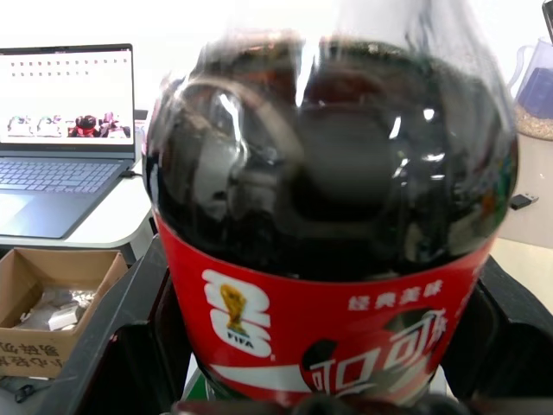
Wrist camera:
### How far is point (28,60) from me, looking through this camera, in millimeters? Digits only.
705

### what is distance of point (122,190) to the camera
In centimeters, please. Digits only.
61.6

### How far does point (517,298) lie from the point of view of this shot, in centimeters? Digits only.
6.0

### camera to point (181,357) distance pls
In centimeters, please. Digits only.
6.7

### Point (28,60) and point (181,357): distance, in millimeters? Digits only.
878

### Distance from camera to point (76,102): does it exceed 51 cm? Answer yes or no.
Yes

